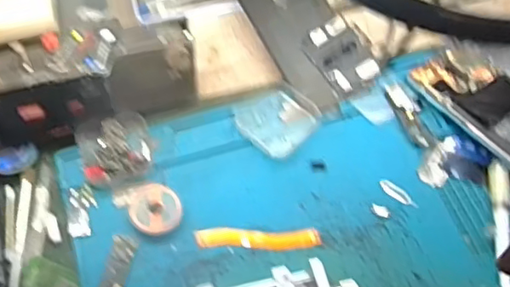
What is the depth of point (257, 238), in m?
0.49
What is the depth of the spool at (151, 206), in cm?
49.7
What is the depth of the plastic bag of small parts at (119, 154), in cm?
51.9
